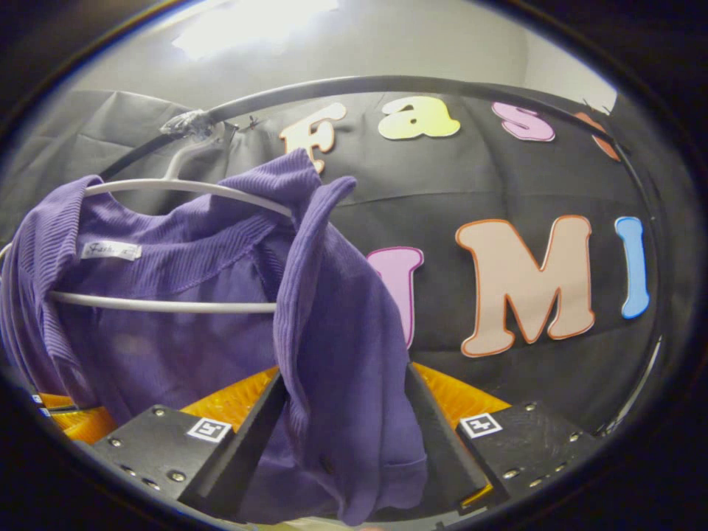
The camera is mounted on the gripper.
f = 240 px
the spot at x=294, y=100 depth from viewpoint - 14 cm
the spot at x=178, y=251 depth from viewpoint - 14 cm
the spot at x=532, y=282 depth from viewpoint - 36 cm
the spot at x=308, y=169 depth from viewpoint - 14 cm
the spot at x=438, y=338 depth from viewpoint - 41 cm
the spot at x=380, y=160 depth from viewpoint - 54 cm
